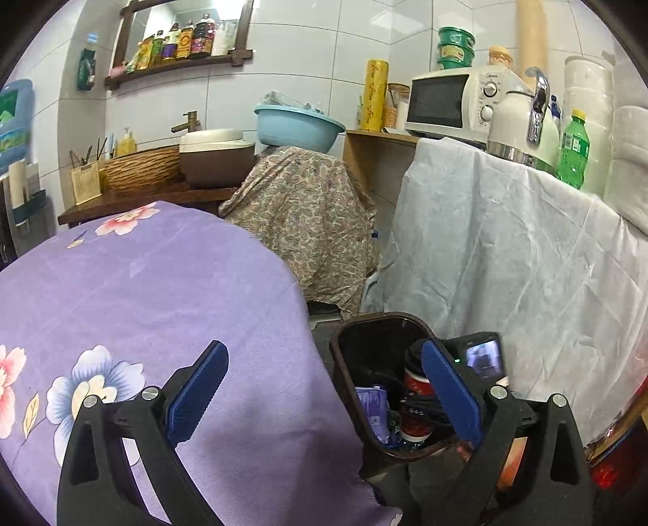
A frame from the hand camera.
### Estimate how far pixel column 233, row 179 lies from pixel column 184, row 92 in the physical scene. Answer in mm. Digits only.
668

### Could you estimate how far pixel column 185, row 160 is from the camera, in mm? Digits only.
615

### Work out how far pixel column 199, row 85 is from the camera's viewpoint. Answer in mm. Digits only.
793

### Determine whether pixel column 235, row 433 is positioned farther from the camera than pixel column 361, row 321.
No.

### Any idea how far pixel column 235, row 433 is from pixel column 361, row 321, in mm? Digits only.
377

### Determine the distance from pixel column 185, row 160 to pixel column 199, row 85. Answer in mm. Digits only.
571

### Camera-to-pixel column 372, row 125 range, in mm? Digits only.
922

